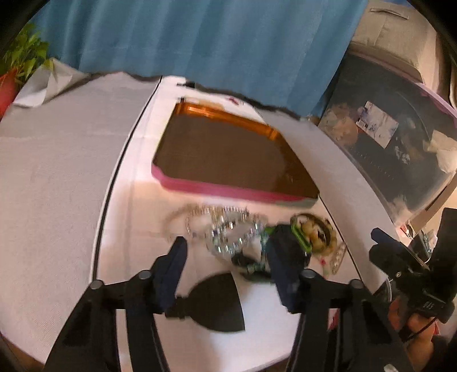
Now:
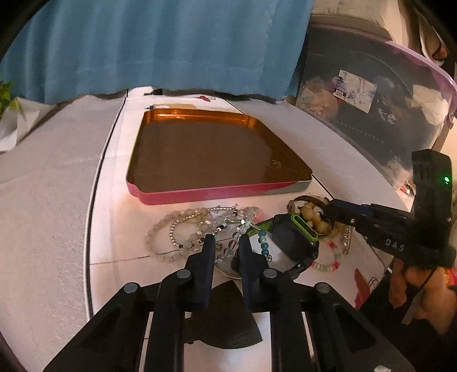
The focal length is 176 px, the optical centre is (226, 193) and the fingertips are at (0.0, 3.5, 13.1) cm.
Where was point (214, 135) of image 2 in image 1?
[237, 139]
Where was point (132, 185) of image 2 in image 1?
[156, 168]
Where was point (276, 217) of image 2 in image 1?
[279, 226]
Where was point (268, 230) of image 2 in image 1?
[270, 235]
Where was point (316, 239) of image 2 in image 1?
[311, 252]
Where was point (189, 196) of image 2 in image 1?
[206, 190]
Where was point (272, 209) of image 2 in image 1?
[277, 218]
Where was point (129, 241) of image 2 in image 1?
[145, 219]
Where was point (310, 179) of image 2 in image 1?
[316, 198]
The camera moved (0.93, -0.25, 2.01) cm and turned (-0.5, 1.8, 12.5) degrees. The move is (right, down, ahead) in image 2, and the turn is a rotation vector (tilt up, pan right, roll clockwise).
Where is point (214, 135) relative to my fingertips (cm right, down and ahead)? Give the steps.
Same point in image 1: (237, 139)
Lens distortion: small
Without the rotation = (237, 139) rotated by (0.5, -1.8, -12.5) degrees = (219, 137)
Shift in x = 219 − 214 = 5 px, too small to triangulate
Depth by eye ≈ 31.2 cm
Right of the camera ≈ -2.3 cm
Down from the camera ≈ -10.7 cm
Offset = (right, down, depth) − fingertips = (-2.3, -10.7, 31.2) − (0.0, 3.5, 13.1) = (-2.3, -14.2, 18.1) cm
Between the fingers? no
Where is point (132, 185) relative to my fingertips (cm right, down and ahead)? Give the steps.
Same point in image 1: (156, 168)
Lens distortion: too large to triangulate
Depth by eye ≈ 16.1 cm
Right of the camera ≈ -9.6 cm
Down from the camera ≈ -0.9 cm
Offset = (right, down, depth) − fingertips = (-9.6, -0.9, 16.1) − (0.0, 3.5, 13.1) = (-9.6, -4.4, 3.0) cm
Between the fingers? no
